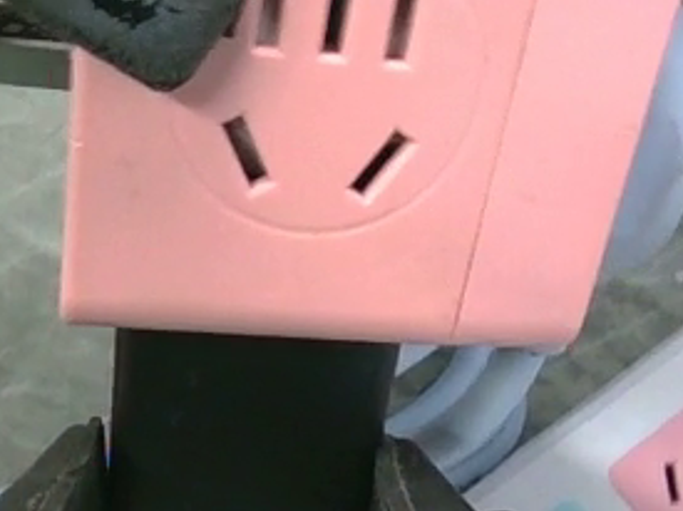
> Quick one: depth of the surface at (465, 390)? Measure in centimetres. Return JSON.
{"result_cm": 22.9}
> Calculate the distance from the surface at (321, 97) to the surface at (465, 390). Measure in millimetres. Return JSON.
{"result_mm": 134}
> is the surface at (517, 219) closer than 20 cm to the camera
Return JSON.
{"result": true}
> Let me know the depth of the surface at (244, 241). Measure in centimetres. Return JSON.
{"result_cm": 11.0}
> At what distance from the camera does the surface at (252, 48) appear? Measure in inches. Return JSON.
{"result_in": 4.0}
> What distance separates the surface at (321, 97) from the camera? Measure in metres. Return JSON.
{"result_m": 0.105}
